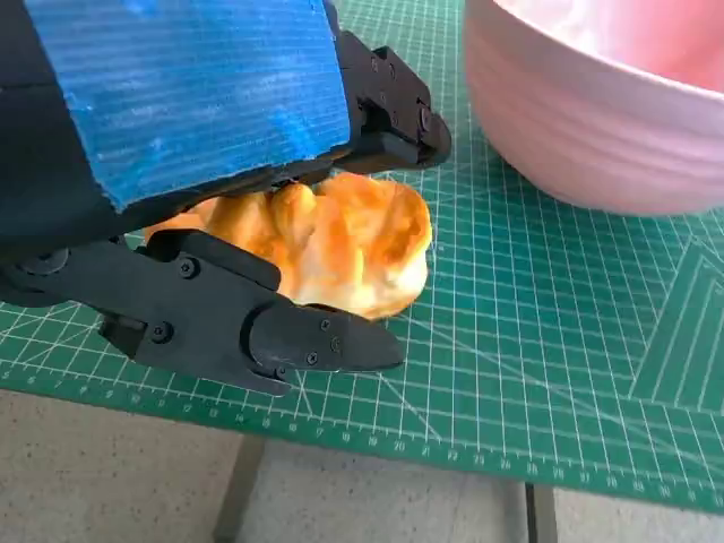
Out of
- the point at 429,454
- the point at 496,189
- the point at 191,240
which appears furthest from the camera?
the point at 496,189

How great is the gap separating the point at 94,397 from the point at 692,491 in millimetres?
218

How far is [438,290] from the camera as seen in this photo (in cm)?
20.2

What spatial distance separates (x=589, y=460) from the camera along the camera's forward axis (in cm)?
16.2

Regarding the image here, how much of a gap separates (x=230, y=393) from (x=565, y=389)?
13.2cm

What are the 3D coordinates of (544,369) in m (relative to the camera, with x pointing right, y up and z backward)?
(0.076, -0.039, -0.183)

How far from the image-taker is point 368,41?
0.351m

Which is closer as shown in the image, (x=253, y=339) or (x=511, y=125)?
(x=253, y=339)

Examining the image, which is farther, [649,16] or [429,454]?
[649,16]

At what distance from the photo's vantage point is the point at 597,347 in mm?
193

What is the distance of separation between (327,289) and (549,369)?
10.0 centimetres

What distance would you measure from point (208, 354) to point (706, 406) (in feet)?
0.654

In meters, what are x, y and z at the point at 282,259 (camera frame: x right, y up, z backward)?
(-0.027, 0.005, -0.155)

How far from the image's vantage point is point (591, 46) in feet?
0.926

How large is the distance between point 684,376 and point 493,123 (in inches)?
5.56

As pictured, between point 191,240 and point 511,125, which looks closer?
point 191,240

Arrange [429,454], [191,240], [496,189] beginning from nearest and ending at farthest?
[191,240], [429,454], [496,189]

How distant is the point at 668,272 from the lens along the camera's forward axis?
0.742ft

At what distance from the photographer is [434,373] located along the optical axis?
0.177m

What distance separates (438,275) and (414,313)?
0.085ft

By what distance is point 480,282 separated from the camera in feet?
0.683

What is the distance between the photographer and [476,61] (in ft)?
0.676

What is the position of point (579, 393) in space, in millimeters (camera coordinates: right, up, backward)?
(89, -48, -178)
